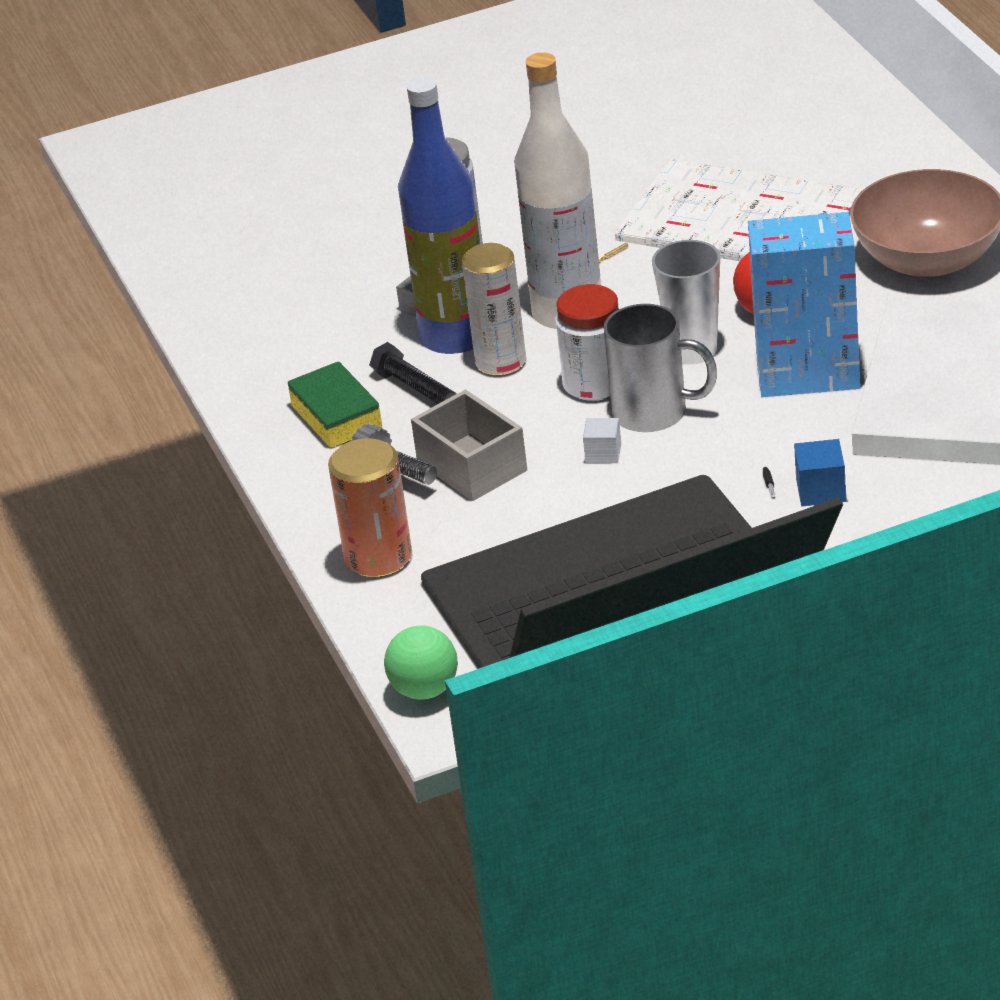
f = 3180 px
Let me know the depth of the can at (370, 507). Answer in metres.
2.97
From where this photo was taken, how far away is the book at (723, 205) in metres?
3.46
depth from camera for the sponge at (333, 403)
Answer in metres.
3.20
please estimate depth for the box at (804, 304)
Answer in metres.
3.12
